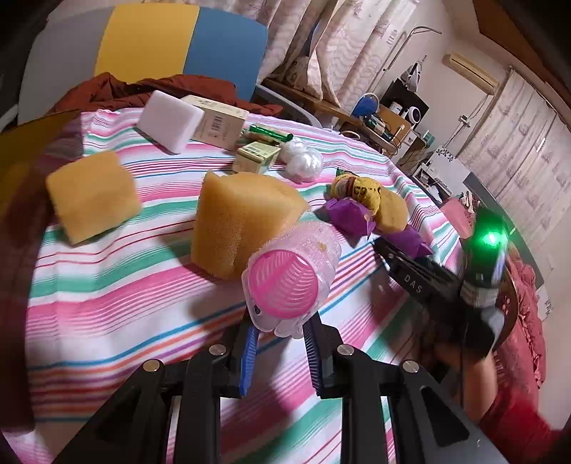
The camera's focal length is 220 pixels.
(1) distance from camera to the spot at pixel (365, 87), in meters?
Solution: Somewhere near 1.345 meters.
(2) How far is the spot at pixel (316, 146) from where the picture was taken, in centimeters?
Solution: The spot at pixel (316, 146) sits about 41.8 centimeters away.
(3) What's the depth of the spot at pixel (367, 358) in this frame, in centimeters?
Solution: It's roughly 6.9 centimeters from the lens.
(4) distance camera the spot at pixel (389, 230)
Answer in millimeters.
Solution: 259 millimeters, roughly.
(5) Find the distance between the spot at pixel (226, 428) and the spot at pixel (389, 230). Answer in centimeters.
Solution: roughly 27.1 centimeters
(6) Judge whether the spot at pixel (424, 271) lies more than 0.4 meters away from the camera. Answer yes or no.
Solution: No
